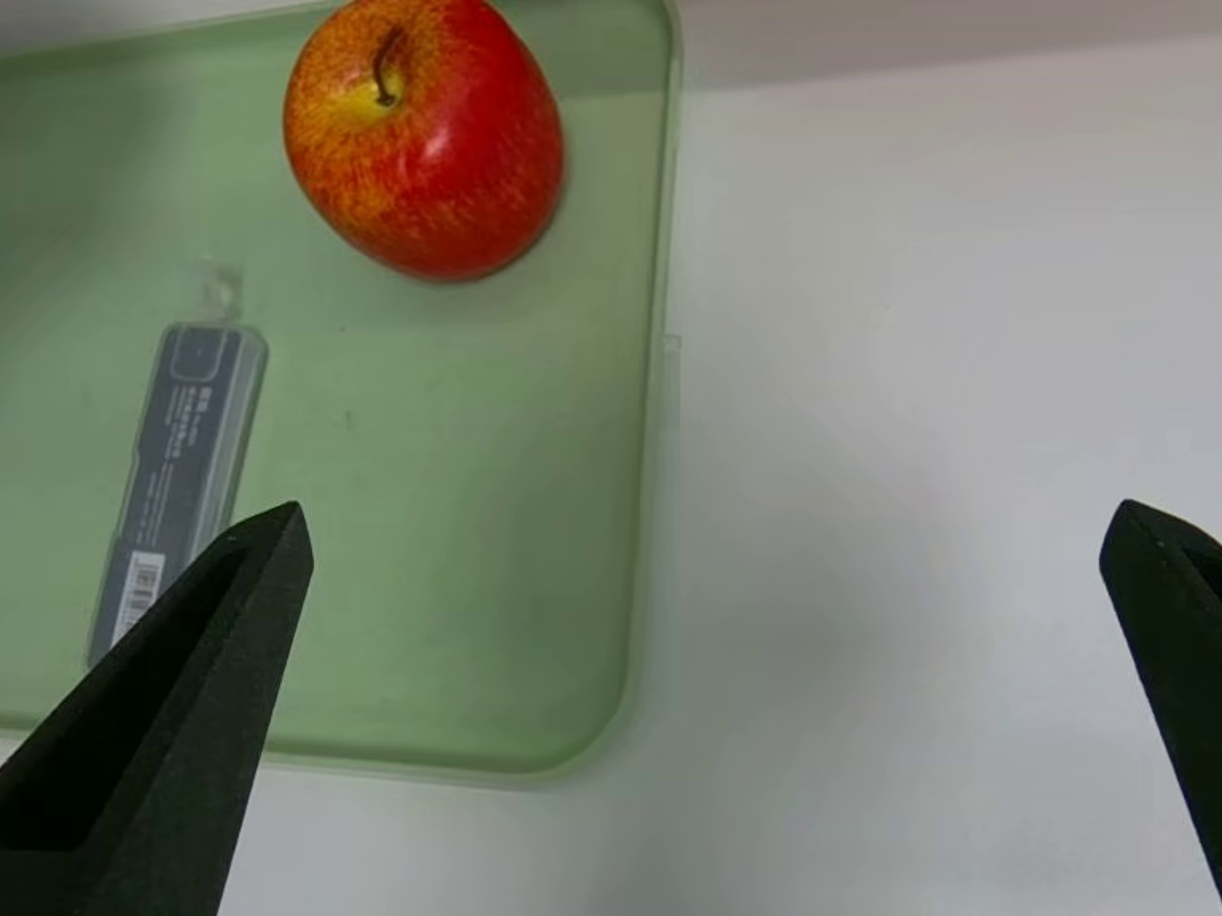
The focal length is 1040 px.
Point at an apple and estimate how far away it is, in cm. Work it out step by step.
Pixel: (424, 125)
Endpoints: (285, 140), (563, 140)
Size in pixels = 563 − 285 = 278 px
True size ≈ 8.0 cm
Depth = focal length × true size / size in pixels = 1040 × 8.0 / 278 = 29.9 cm
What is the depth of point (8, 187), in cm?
41.4
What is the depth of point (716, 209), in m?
0.329
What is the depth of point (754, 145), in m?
0.330
